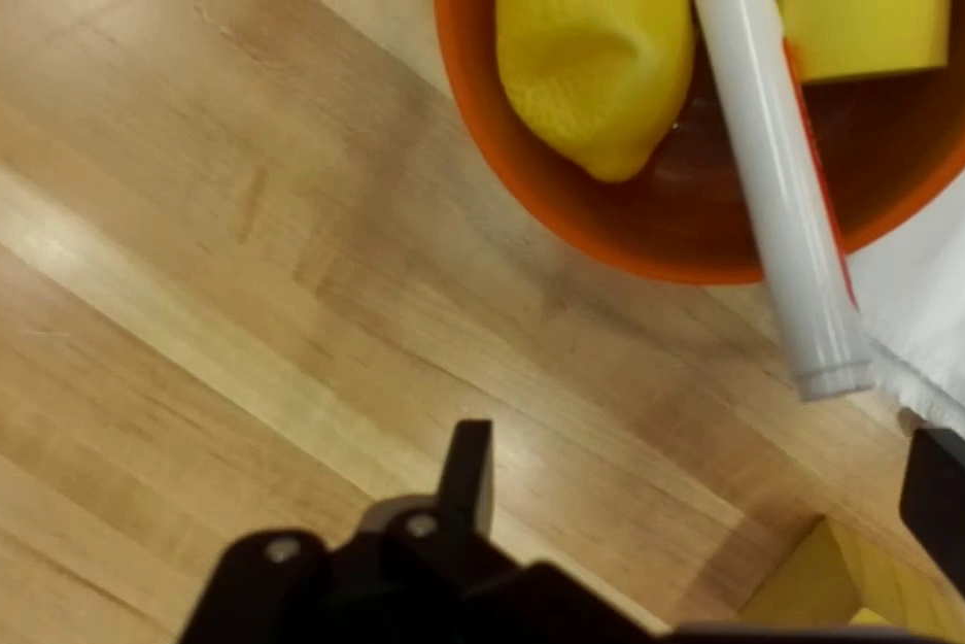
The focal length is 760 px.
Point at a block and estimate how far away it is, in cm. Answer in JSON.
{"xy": [837, 581], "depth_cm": 22.8}
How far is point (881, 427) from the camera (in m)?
0.242
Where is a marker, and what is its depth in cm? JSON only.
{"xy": [786, 196], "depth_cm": 15.4}
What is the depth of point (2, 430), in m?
0.284
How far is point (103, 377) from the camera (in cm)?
27.1
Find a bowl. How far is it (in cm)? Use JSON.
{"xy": [673, 270], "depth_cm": 17.4}
